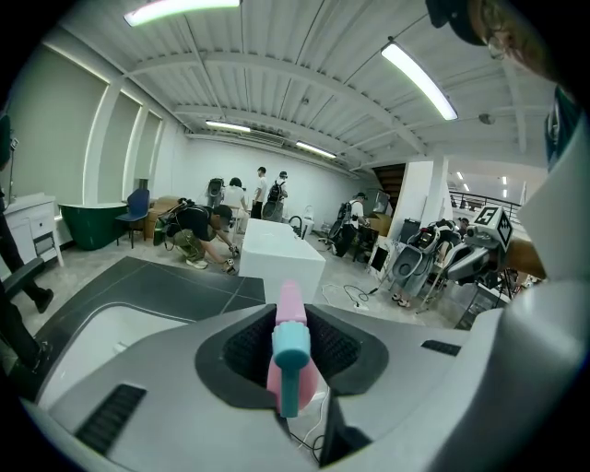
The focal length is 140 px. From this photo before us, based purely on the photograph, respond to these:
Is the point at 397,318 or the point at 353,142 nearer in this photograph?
the point at 397,318

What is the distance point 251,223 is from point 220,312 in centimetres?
190.3

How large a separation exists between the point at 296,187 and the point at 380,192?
9.486 ft

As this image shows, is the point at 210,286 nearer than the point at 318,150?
Yes

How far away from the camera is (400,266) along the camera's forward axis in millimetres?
1732

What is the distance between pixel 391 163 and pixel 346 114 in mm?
2024

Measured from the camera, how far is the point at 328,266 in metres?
2.77

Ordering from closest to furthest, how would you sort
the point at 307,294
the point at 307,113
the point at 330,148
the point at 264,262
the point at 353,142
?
the point at 264,262, the point at 307,294, the point at 307,113, the point at 353,142, the point at 330,148

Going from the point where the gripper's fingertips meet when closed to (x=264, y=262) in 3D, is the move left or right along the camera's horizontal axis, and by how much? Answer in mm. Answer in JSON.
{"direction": "left", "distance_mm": 267}

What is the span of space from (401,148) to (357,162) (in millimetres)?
1704

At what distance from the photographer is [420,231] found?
5.064 ft

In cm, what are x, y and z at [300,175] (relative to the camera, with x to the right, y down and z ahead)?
(24.9, -222.8, 487.7)

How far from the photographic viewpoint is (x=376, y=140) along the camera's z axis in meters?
2.83

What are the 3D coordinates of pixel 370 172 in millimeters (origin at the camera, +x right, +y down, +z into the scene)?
(2927, -2442, 4714)

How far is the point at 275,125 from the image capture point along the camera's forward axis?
9.888ft

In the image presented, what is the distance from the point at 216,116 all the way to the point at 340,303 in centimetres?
527.7

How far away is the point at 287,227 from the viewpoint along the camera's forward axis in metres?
2.45

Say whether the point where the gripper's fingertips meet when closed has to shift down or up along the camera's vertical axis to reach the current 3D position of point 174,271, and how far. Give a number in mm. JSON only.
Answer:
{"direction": "down", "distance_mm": 63}

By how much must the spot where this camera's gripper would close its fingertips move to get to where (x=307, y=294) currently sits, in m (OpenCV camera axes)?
(0.129, 0.555, 1.264)

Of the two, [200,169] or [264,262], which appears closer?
[264,262]

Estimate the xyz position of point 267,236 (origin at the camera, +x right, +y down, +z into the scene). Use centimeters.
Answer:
(-31.9, 0.6, 165.6)

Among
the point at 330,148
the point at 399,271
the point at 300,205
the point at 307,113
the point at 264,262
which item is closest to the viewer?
the point at 264,262

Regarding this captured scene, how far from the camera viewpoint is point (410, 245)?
63.38 inches

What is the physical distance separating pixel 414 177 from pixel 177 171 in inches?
283.06

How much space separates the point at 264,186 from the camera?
363.8 centimetres

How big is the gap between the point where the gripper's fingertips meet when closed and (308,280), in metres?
1.28

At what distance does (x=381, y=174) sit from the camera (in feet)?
14.08
